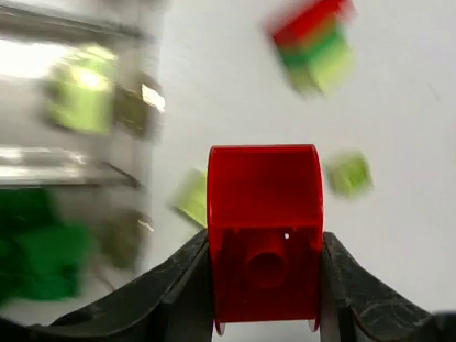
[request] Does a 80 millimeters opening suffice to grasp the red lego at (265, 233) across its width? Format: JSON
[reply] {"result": true}
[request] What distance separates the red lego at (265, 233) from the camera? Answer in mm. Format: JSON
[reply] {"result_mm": 124}
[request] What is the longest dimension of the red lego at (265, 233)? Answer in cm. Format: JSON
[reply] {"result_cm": 5.3}
